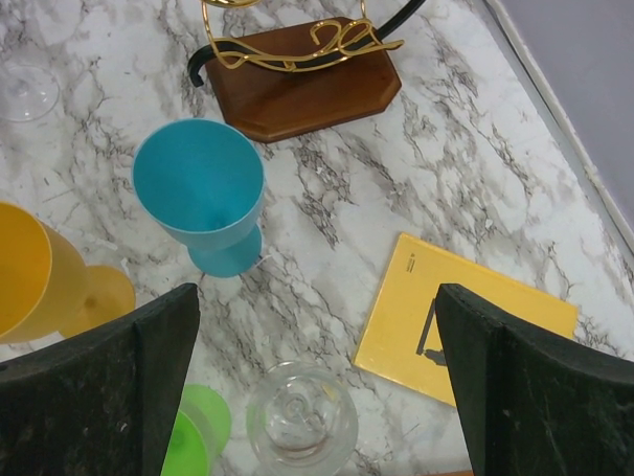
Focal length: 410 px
How far left or right of the fingertips is the yellow book? (Unit: inches)
2.9 right

How much reach is still needed along the approach axis to get level with the yellow book? (Unit: inches) Leave out the unit.
4.0

